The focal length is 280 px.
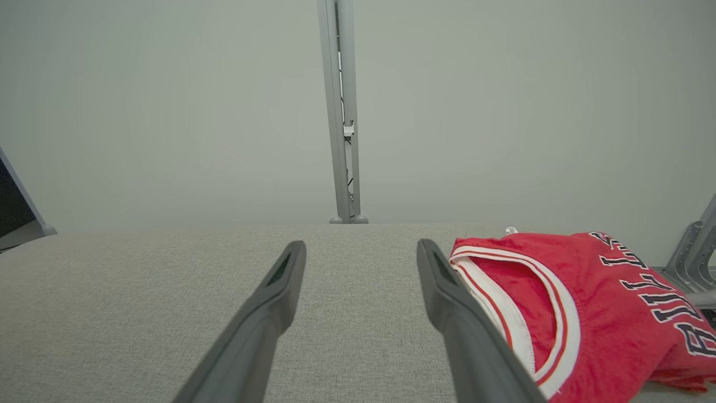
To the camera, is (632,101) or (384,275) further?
(632,101)

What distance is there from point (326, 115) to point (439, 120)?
27.6cm

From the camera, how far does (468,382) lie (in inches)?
2.51

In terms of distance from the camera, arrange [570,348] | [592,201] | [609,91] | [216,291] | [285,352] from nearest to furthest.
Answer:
1. [570,348]
2. [285,352]
3. [216,291]
4. [609,91]
5. [592,201]

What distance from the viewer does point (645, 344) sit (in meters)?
0.202

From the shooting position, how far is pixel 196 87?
25.98 inches

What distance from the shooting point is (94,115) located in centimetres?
69.7

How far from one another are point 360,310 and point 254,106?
23.40 inches

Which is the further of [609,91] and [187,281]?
[609,91]

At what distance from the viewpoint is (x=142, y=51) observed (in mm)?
629

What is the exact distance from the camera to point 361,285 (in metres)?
0.333

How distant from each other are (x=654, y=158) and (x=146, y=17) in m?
1.261

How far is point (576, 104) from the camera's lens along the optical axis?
2.060 feet

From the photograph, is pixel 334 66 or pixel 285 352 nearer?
pixel 285 352

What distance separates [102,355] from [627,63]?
3.372 ft

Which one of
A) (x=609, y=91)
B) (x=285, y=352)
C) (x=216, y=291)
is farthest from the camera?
(x=609, y=91)

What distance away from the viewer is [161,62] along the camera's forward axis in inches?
25.15

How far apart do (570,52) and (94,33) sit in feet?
3.563

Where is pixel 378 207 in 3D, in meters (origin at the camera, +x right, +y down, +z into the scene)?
(0.060, -0.045, 0.789)

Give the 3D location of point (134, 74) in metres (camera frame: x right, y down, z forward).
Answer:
(-0.540, -0.361, 0.651)

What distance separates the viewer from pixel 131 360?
252mm

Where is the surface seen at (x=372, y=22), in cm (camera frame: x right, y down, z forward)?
(3.4, -43.7, 59.2)

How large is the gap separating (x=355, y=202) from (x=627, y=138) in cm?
69.8
